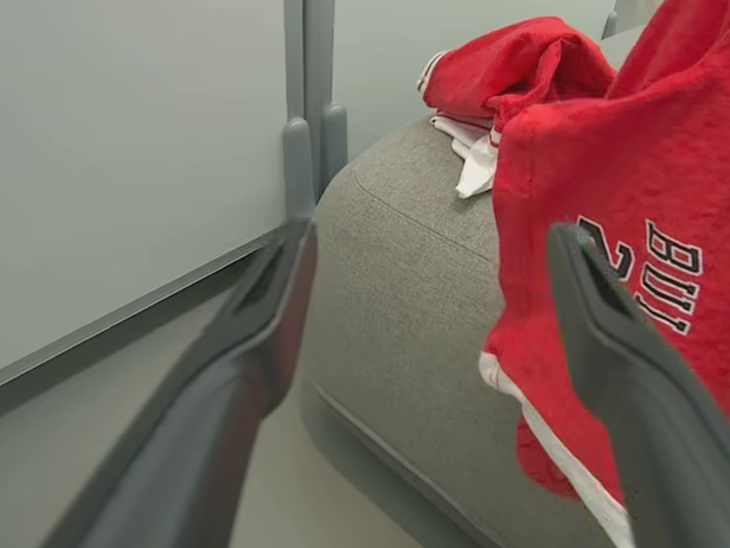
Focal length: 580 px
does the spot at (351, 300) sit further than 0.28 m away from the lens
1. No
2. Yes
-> 2
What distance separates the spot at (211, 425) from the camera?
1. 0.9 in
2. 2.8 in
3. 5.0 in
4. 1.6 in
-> 2
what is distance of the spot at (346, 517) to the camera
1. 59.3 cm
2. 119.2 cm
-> 1
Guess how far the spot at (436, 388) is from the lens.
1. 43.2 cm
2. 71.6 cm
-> 1
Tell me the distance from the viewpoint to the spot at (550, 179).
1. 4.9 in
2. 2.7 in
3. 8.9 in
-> 3
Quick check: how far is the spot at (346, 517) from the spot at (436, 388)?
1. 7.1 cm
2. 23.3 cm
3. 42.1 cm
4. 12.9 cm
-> 2
